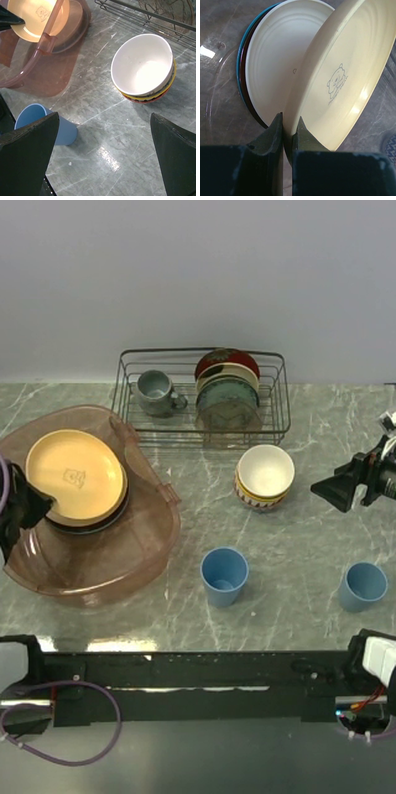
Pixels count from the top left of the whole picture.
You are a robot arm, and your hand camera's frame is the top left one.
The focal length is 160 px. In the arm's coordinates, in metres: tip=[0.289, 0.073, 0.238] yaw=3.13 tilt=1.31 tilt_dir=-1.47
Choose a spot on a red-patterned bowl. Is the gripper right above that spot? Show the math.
Red-patterned bowl: pixel (154, 99)
Where the gripper would land: (149, 145)
Gap right in the image ≈ 0.026 m
Gap up in the image ≈ 0.079 m
Image right, in the arm's axes = (cos(yaw), sin(yaw)) = (cos(3.13), sin(3.13)) = (-1.000, 0.012)
Image up, in the arm's axes = (-sin(yaw), cos(yaw)) = (-0.012, -1.000)
Move = gap right × image right + gap up × image up = 0.026 × (-1.000, 0.012) + 0.079 × (-0.012, -1.000) = (-0.027, -0.079) m
Target = tip + move = (0.289, 0.073) + (-0.027, -0.079) = (0.262, -0.006) m
Length of the move = √((-0.027)² + (-0.079)²) = 0.083 m
Lined up (within 0.02 m)? 0.083 ≥ 0.02, so no
